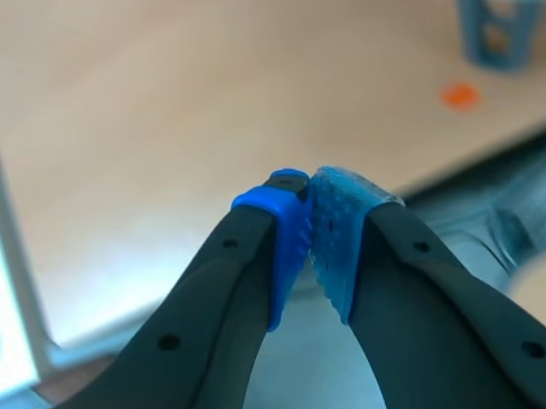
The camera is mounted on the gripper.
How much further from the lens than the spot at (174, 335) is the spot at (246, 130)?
The gap is 16.2 inches.
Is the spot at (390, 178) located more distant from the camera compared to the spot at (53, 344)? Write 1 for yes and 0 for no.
0
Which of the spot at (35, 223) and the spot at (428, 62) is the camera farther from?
The spot at (35, 223) is farther.
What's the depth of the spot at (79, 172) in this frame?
It's about 21.9 inches away.
